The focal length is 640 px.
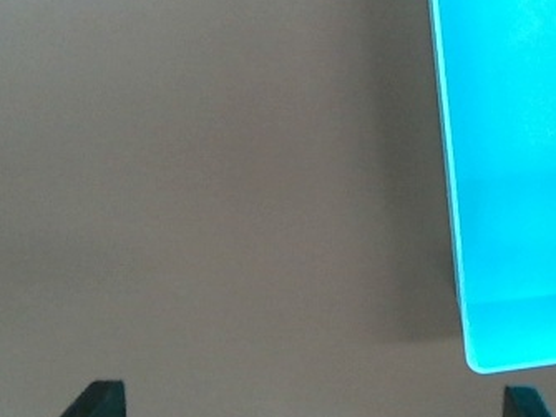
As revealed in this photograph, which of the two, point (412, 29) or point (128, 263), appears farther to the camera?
point (128, 263)

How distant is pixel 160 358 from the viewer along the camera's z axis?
0.628 metres

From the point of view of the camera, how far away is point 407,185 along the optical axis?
0.557m

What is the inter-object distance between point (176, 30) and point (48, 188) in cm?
18.1

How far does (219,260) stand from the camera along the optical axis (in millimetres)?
594

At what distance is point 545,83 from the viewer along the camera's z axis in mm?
516

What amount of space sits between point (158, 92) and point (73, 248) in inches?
6.43

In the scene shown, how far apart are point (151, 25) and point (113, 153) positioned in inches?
4.55

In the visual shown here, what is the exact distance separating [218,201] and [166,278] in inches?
3.44

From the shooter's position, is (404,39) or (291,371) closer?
(404,39)

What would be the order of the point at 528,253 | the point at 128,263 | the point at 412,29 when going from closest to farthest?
the point at 412,29, the point at 528,253, the point at 128,263

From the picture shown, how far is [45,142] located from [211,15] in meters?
0.182

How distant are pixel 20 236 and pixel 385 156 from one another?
33.3cm

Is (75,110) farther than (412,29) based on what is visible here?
Yes

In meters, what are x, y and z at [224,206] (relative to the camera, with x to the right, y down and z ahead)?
(-0.045, -0.002, 0.580)

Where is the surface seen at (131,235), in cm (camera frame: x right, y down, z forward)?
(-12.8, 2.3, 59.7)

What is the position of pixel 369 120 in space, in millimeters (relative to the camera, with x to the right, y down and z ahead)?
(79, -76, 545)

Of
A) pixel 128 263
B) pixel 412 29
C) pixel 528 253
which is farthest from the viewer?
pixel 128 263

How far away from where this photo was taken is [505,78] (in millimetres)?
519

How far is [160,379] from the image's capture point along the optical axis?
63.4 centimetres

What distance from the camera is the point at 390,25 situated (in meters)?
0.520

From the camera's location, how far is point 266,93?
1.798 feet

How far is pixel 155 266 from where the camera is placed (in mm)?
603
